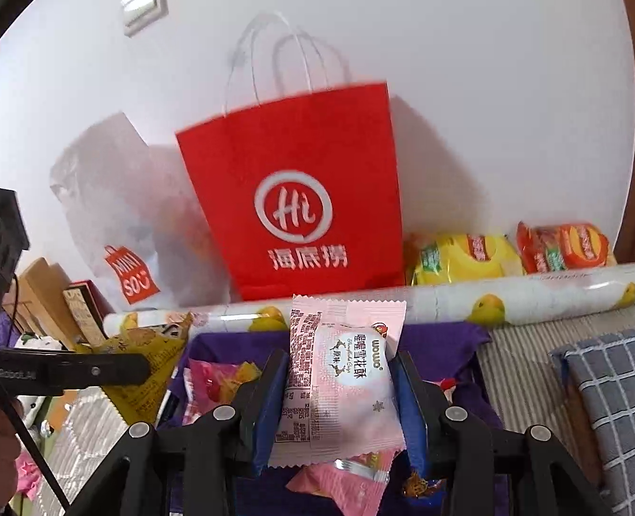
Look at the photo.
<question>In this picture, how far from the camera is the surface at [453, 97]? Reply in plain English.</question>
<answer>In this image, the depth of the surface at [453, 97] is roughly 12.3 in.</answer>
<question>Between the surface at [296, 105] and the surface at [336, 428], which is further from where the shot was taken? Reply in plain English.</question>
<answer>Comparing the surface at [296, 105] and the surface at [336, 428], the more distant object is the surface at [296, 105].</answer>
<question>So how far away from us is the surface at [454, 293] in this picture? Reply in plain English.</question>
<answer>The surface at [454, 293] lies at roughly 11.3 in from the camera.</answer>
